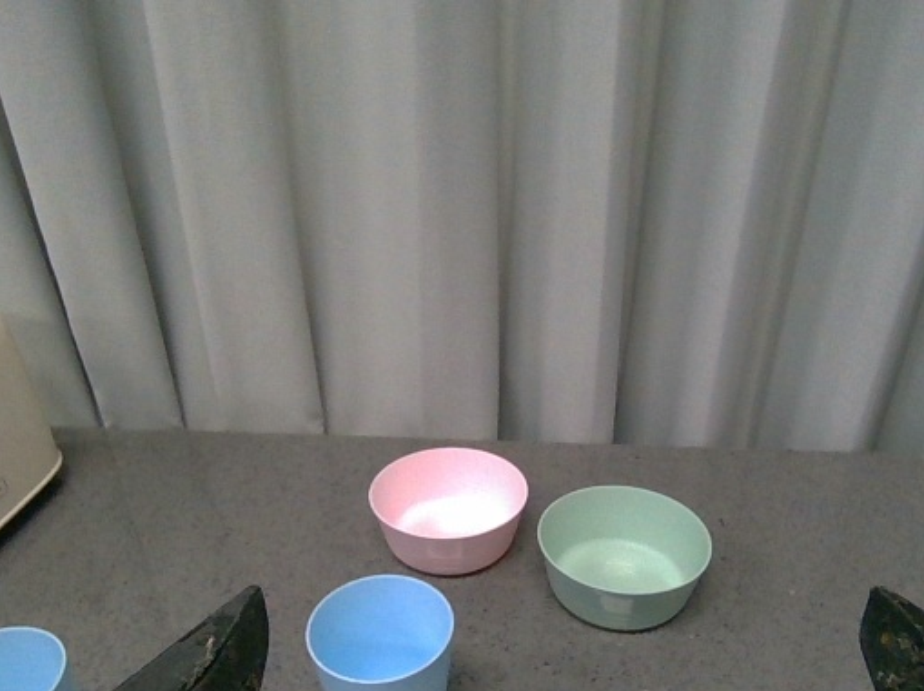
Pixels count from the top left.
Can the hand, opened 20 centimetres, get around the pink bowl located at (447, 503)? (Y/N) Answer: Y
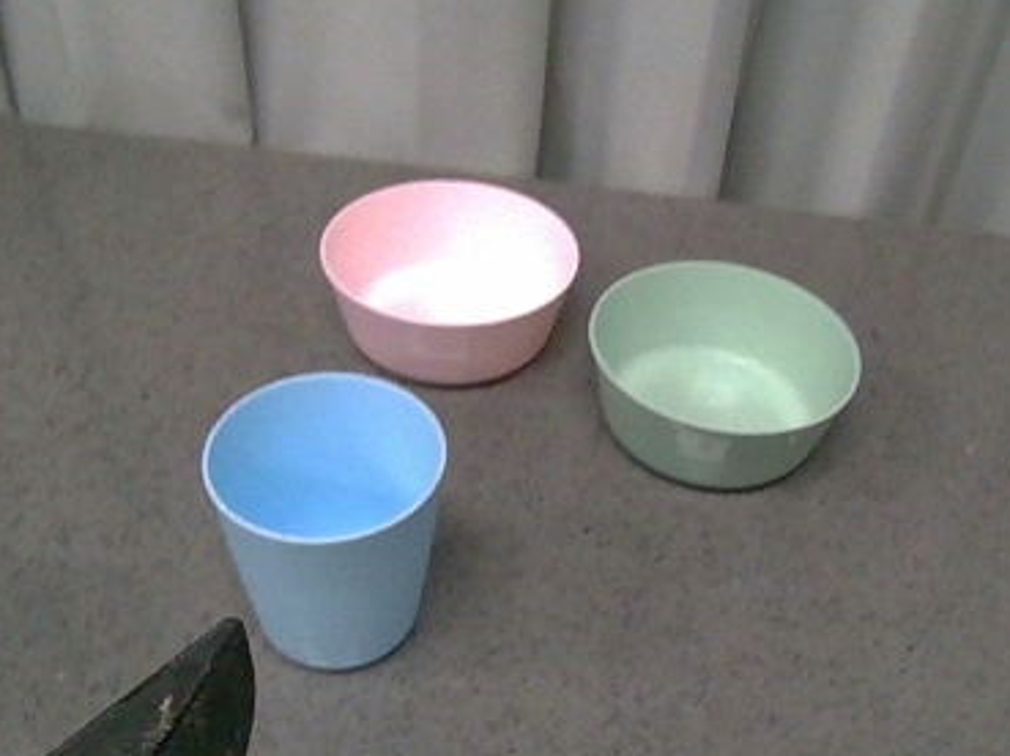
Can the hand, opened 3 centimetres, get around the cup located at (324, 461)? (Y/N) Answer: N
